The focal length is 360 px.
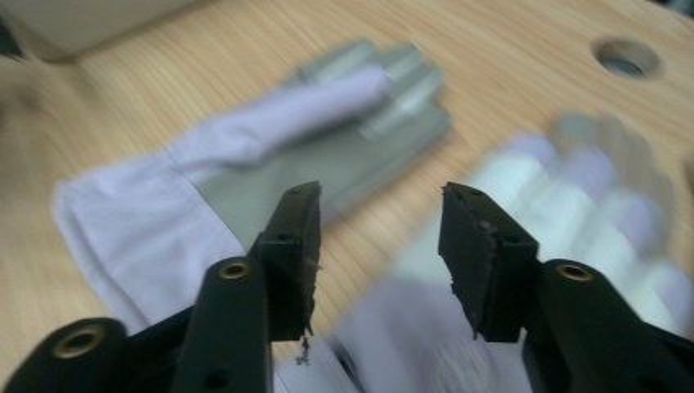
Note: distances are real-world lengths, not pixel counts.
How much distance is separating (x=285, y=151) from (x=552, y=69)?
22.2cm

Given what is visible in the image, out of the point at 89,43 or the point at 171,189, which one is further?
the point at 89,43

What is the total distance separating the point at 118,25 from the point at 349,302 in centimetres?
30.2

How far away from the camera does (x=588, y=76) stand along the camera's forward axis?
0.891 feet

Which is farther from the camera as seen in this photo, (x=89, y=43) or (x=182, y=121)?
(x=89, y=43)

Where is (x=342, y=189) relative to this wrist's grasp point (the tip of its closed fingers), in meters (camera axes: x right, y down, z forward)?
(-0.011, -0.013, 0.094)

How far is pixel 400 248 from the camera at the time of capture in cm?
20.5

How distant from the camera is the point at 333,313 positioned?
18.7 centimetres

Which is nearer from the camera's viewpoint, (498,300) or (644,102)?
(498,300)

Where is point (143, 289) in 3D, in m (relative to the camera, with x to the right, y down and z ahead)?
(-0.090, 0.041, 0.156)

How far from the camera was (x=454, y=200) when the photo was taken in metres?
0.09

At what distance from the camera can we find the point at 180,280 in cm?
16.2

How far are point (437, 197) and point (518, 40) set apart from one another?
175 millimetres

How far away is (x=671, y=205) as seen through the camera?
0.699 feet

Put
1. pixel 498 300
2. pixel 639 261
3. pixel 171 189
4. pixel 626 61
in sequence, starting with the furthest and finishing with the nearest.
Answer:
pixel 626 61, pixel 171 189, pixel 639 261, pixel 498 300

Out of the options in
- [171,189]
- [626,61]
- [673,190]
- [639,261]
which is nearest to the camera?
[639,261]

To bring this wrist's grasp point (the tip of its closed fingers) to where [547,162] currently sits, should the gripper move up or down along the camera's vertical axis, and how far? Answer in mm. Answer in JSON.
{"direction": "up", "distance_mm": 26}

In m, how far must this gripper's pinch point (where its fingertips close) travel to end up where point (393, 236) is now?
0.10

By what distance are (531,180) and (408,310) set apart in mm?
88

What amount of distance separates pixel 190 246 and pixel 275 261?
119 millimetres

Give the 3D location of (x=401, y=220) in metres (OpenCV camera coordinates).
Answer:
(0.034, 0.014, 0.214)

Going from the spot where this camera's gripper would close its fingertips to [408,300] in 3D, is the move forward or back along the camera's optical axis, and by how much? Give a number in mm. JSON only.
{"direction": "forward", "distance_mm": 35}

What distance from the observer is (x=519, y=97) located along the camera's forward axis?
0.26 metres

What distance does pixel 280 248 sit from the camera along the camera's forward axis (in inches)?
2.77

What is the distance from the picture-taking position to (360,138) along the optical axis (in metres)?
0.23

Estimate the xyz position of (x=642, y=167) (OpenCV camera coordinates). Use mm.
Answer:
(189, -19, 224)

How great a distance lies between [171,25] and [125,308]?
272mm
